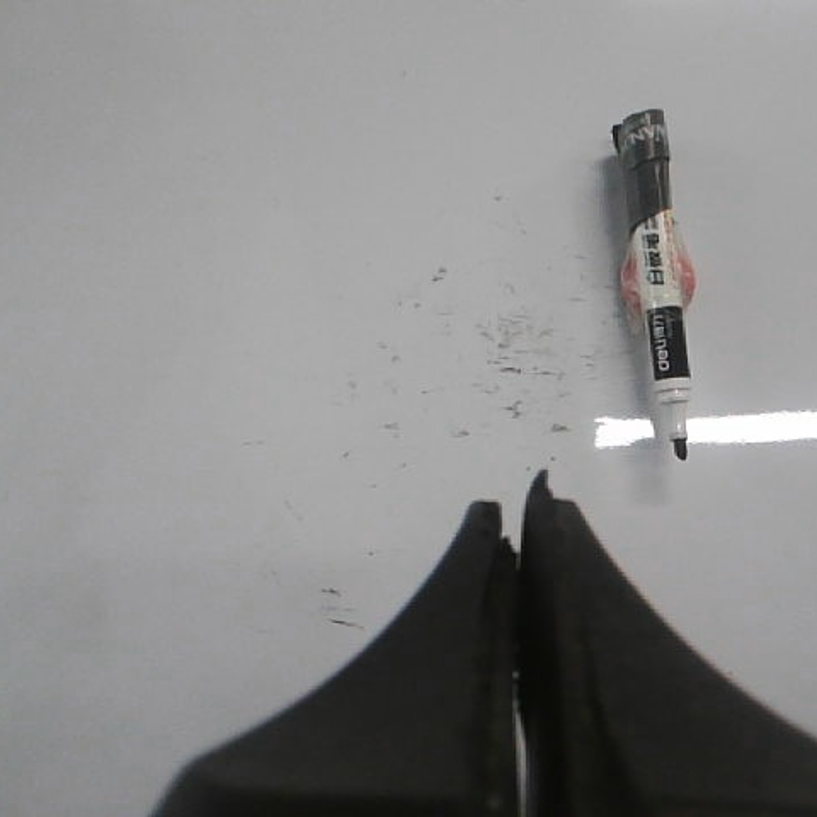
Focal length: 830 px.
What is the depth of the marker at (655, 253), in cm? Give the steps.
True size ~ 12.9 cm
Edge pixels: (648, 111), (666, 436)
Size in the image = sqrt((666 - 648)**2 + (436 - 111)**2) = 325 px
Distance from the camera = focal length * true size / size in the image = 830 * 12.9 / 325 = 32.9 cm
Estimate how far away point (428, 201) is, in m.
0.36
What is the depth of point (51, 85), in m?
0.37
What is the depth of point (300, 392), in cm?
34.6
